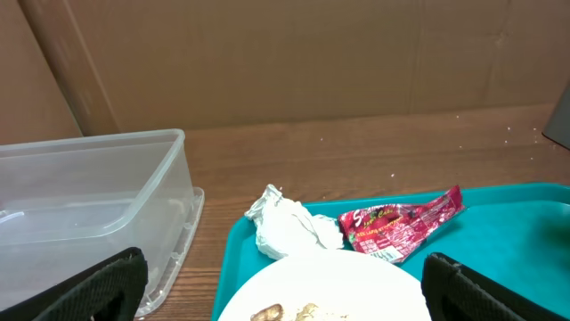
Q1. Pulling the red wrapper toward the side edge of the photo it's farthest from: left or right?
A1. Left.

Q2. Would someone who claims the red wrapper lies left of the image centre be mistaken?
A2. Yes.

